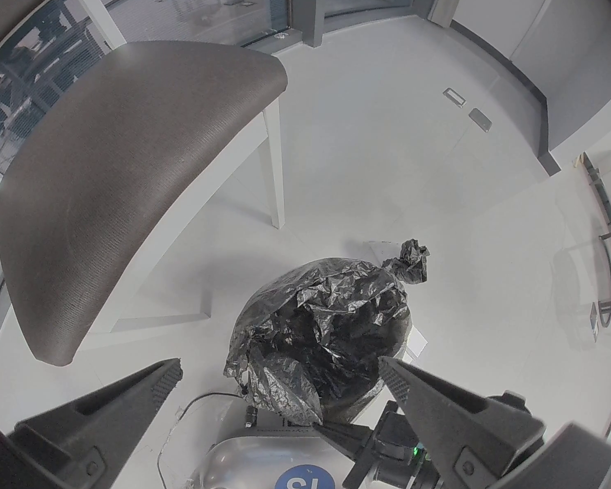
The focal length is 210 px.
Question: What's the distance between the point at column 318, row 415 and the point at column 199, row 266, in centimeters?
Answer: That's roughly 48.2cm.

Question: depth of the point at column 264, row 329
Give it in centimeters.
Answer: It's about 25.3cm away.

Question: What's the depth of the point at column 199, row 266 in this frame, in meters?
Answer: About 0.541m from the camera.

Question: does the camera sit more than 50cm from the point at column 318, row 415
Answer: Nope.

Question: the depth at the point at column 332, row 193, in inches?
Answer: Approximately 24.9in.

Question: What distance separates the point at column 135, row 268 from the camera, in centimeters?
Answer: Depth: 16.9cm.

